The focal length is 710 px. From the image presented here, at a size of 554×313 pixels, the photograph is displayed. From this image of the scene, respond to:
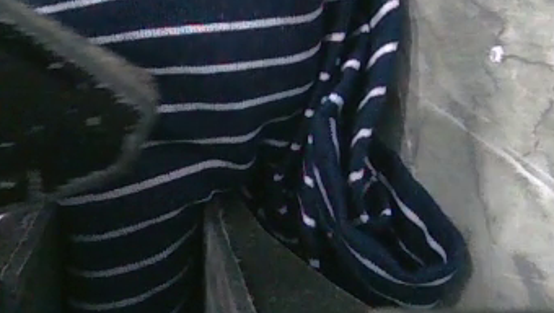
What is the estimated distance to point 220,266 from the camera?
96mm

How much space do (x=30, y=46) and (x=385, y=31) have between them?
0.06 m

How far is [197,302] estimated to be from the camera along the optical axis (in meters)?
0.13

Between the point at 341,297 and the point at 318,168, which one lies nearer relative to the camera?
the point at 341,297

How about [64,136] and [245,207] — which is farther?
[245,207]

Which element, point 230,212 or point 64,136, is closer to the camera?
point 64,136

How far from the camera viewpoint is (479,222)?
0.367 feet

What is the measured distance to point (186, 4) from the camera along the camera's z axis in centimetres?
10.2

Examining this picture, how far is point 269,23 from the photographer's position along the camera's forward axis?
10.6 cm

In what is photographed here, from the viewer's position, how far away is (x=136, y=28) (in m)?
0.10

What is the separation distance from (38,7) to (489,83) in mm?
68

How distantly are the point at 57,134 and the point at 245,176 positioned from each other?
0.04 m

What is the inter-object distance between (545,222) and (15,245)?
0.07 metres

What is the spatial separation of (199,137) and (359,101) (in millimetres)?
26

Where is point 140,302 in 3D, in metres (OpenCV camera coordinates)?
(-0.024, 0.025, 0.123)

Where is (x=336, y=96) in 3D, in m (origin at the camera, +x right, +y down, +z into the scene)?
(0.009, -0.010, 0.115)

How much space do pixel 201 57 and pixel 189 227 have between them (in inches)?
1.26

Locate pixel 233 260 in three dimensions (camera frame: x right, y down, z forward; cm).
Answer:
(-0.6, 1.4, 9.7)

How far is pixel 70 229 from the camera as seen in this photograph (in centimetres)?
11.6

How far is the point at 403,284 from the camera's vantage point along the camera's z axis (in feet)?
0.37

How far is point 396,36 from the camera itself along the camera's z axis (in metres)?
0.11
